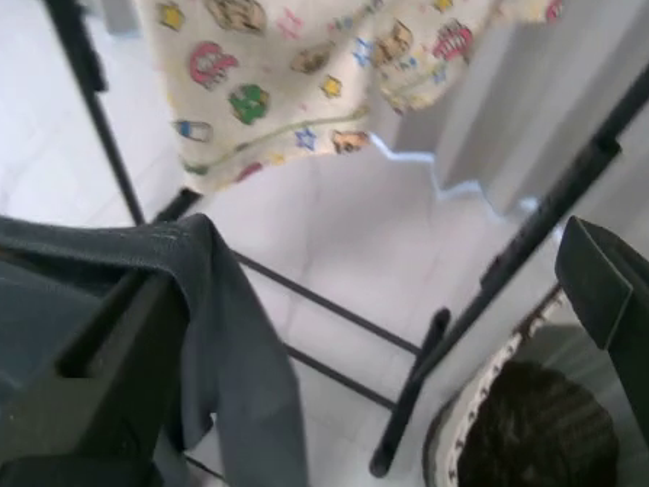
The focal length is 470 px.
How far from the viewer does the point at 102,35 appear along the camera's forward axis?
1498 mm

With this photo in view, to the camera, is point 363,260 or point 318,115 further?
point 363,260

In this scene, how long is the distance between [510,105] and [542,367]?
0.585 meters

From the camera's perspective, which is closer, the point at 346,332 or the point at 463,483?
the point at 463,483

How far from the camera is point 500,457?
2.954 ft

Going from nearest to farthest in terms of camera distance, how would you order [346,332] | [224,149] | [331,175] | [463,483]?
[224,149] → [463,483] → [346,332] → [331,175]

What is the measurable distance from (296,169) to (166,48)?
0.895m

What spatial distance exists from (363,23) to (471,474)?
2.702ft

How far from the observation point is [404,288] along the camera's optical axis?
1131 millimetres

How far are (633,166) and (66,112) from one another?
1458 millimetres

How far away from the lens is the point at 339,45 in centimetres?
47.4

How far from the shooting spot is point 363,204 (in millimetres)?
1251

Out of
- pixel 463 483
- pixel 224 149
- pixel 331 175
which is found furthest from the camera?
pixel 331 175

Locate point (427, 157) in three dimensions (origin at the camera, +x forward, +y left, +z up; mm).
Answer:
(1345, -301, 251)

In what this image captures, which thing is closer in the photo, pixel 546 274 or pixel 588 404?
pixel 588 404

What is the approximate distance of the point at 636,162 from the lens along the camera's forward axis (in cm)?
101.5

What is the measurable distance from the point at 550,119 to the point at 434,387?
0.647 m

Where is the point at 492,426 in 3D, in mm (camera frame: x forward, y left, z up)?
(924, -342, -370)

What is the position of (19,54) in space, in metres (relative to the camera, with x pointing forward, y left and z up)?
(1.404, 0.895, 0.556)

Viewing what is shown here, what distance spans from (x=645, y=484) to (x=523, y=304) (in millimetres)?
494

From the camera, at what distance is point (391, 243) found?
3.925ft

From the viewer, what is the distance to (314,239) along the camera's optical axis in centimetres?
118.1

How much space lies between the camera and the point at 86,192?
1.184 m
